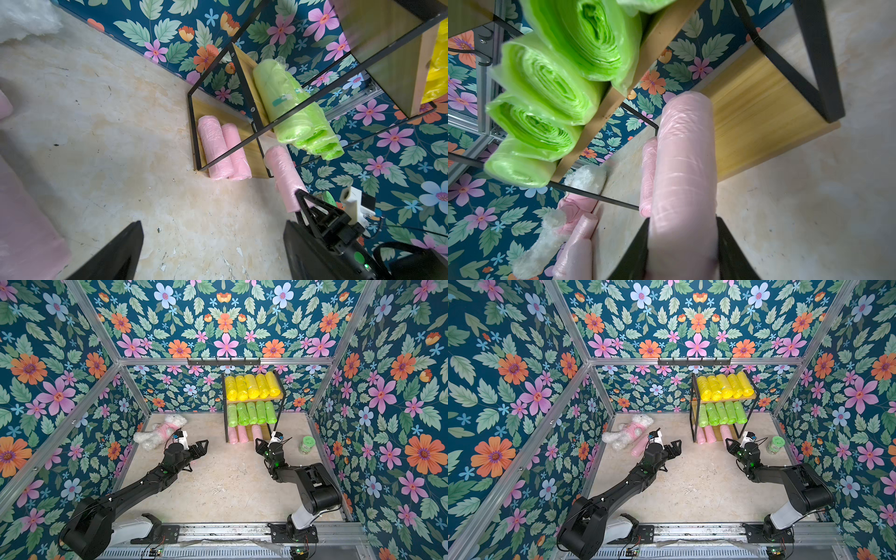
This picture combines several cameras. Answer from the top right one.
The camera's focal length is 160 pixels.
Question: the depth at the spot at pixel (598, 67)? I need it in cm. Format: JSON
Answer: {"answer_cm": 9.9}

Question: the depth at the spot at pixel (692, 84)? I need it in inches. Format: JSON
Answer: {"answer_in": 17.1}

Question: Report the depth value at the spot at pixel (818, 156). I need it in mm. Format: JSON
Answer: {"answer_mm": 154}

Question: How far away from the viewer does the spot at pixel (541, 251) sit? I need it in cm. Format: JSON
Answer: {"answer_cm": 43.2}

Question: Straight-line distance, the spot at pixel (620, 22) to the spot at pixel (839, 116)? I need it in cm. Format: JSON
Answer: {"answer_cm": 18.6}

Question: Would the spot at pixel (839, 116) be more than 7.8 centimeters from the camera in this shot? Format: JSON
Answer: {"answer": true}

